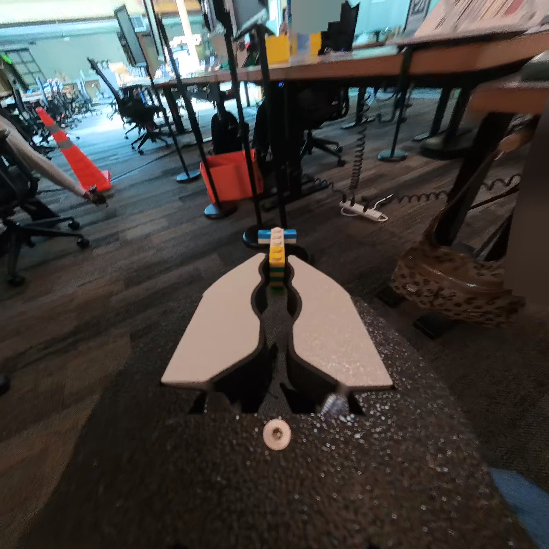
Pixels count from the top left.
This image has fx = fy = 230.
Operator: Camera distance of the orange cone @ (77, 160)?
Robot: 2.17m.
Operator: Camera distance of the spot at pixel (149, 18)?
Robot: 1.39m.
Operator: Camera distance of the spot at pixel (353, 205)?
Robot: 1.51m.
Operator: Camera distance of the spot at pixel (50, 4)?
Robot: 4.01m.
